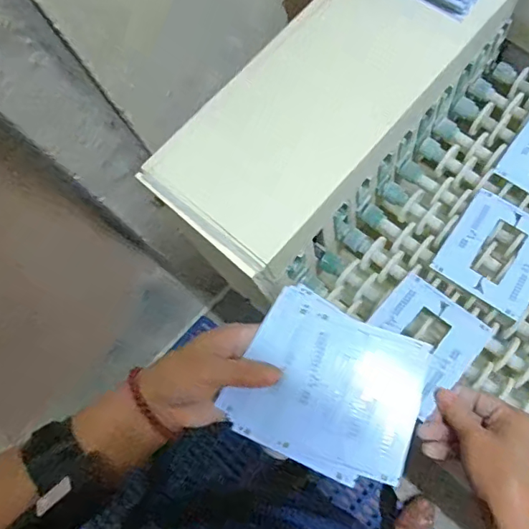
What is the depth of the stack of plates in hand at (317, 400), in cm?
37.7
